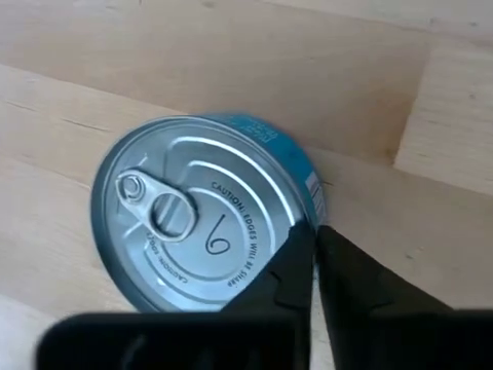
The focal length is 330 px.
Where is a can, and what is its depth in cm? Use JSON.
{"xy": [205, 186], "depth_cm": 11.6}
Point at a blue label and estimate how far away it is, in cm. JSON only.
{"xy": [273, 140], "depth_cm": 11.6}
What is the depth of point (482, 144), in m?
0.111
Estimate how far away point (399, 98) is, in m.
0.114
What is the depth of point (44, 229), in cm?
17.7
